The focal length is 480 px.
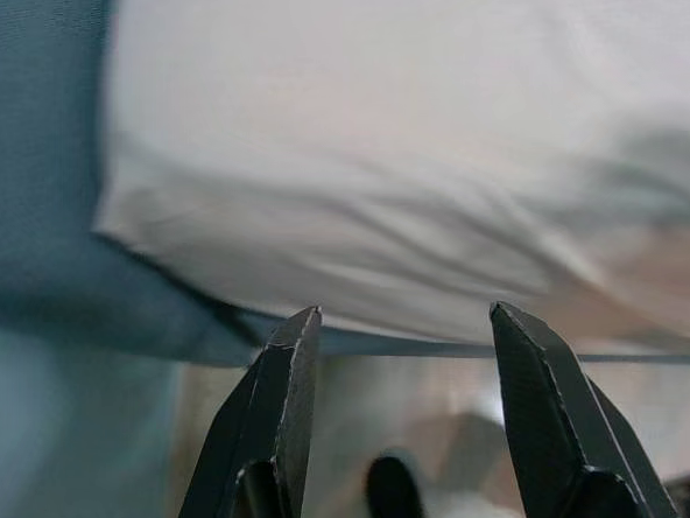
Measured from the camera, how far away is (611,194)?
8.52 inches

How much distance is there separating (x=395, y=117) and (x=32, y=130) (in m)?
0.157

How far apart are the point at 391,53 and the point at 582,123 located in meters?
0.097

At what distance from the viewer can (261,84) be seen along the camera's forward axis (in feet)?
0.738

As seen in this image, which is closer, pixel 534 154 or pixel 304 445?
pixel 304 445

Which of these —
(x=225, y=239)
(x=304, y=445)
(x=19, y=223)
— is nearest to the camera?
(x=304, y=445)

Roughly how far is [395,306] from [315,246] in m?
0.073

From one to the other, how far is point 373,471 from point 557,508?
0.645 m

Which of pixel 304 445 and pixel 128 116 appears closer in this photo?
pixel 304 445

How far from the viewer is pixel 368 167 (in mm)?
217

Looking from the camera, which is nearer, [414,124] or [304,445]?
[304,445]

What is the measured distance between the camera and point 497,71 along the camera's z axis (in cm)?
23.0

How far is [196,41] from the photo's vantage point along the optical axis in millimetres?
232

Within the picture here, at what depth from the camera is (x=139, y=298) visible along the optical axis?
0.302 m

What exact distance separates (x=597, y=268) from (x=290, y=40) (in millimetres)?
190

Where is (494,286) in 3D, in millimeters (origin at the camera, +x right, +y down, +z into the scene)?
(81, 15, 255)

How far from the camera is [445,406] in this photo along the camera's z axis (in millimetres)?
683

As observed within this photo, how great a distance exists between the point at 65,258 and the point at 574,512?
235mm

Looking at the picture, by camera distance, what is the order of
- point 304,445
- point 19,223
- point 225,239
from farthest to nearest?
1. point 225,239
2. point 19,223
3. point 304,445

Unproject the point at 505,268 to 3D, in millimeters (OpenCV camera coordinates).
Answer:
(82, 5, 242)

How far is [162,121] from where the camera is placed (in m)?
0.221

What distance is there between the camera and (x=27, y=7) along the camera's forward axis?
19.2 centimetres

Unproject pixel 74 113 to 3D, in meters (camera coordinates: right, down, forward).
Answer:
(-0.127, -0.068, 0.222)
